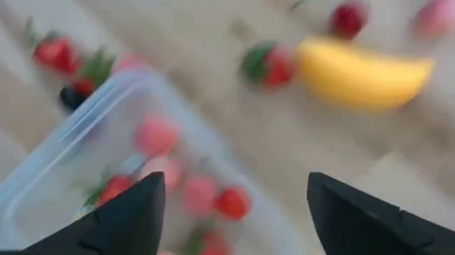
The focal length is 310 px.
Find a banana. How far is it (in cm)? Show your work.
Pixel: (366, 81)
Edge pixels: (298, 64), (421, 89)
Span in pixels = √((421 − 298)² + (89 − 64)²) = 126 px
True span ≈ 8.7 cm
Depth = focal length × true span ÷ span in pixels = 310 × 8.7 ÷ 126 = 21.4 cm
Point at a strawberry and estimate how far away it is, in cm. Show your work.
Pixel: (232, 203)
Edge pixels: (222, 215), (246, 191)
Span in pixels = √((246 − 222)² + (215 − 191)²) = 34 px
True span ≈ 2.5 cm
Depth = focal length × true span ÷ span in pixels = 310 × 2.5 ÷ 34 = 22.8 cm
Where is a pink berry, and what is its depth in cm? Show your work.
Pixel: (350, 15)
Edge pixels: (335, 10), (363, 25)
Span in pixels = √((363 − 335)² + (25 − 10)²) = 32 px
True span ≈ 2.3 cm
Depth = focal length × true span ÷ span in pixels = 310 × 2.3 ÷ 32 = 22.3 cm
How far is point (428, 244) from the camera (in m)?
0.060
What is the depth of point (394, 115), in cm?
23.5
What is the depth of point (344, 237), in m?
0.084
